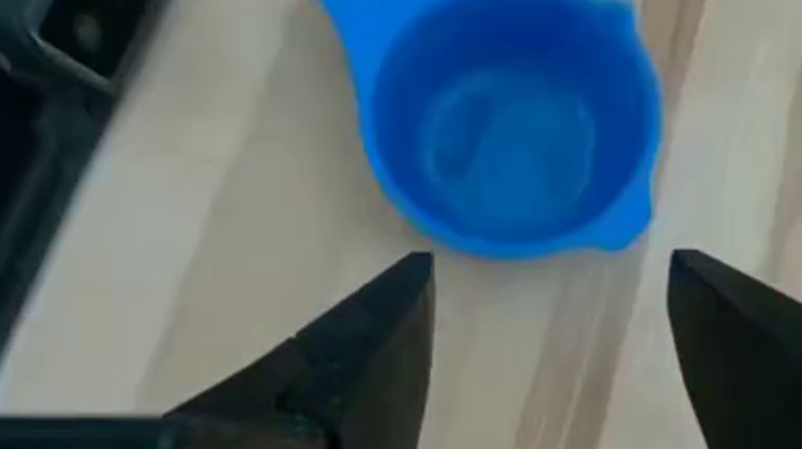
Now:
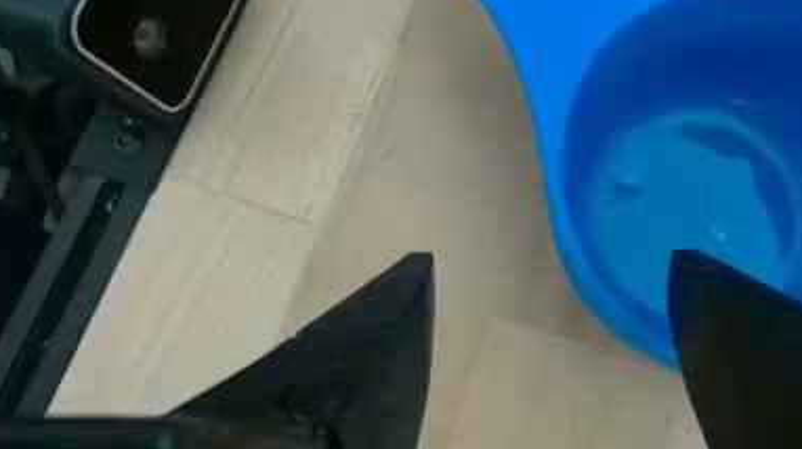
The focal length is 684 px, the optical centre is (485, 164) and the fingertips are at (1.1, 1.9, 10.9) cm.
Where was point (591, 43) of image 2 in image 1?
[395, 30]
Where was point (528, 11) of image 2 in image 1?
[354, 9]
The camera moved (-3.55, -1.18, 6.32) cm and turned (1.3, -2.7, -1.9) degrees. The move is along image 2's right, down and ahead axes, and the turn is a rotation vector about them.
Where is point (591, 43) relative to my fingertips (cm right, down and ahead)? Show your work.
Same point in image 1: (395, 30)
Lens distortion: small
With the camera's turn undone = (395, 30) rotated by (-1.3, 2.7, 1.9) degrees = (432, 44)
Parallax in x = 432 - 591 = -159 px
Pixels from centre = 432 - 485 = -53 px
Depth = (focal length × move right - pixels from centre × move ahead) / parallax = (684 × (-3.55) - (-53) × 6.32) / (-159) = (-2428.2 - (-334.96)) / (-159) = -2093.24 / (-159) = 13.2 cm
Right of the camera = (x - centre x) × depth / focal length = (591 - 485) × 13.2 / 684 = 2.0 cm
Down from the camera = (y - centre y) × depth / focal length = (43 - 164) × 13.2 / 684 = -2.3 cm
From the fingertips = (right, down, depth) - fingertips = (2.0, -2.3, 13.2) - (1.1, 1.9, 10.9) = (0.9, -4.2, 2.3) cm
Would the fingertips close on that exact spot? no
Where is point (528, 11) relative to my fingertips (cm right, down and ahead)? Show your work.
Same point in image 1: (354, 9)
Lens distortion: small
With the camera's turn undone = (354, 9) rotated by (-1.3, 2.7, 1.9) degrees = (393, 23)
Parallax in x = 393 - 528 = -135 px
Pixels from centre = 393 - 485 = -92 px
Depth = (focal length × move right - pixels from centre × move ahead) / parallax = (684 × (-3.55) - (-92) × 6.32) / (-135) = (-2428.2 - (-581.44)) / (-135) = -1846.76 / (-135) = 13.7 cm
Right of the camera = (x - centre x) × depth / focal length = (528 - 485) × 13.7 / 684 = 0.9 cm
Down from the camera = (y - centre y) × depth / focal length = (11 - 164) × 13.7 / 684 = -3.1 cm
From the fingertips = (right, down, depth) - fingertips = (0.9, -3.1, 13.7) - (1.1, 1.9, 10.9) = (-0.2, -5.0, 2.8) cm
Would the fingertips close on that exact spot? no
